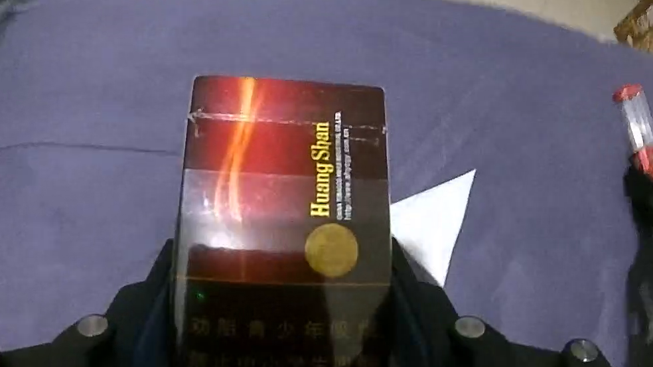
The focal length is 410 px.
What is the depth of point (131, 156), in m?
0.138
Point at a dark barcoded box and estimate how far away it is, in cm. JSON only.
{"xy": [281, 296], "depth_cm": 8.9}
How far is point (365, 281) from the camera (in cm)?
9.1
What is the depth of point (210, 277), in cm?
9.1
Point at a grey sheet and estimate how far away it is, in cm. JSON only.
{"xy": [56, 198], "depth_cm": 12.9}
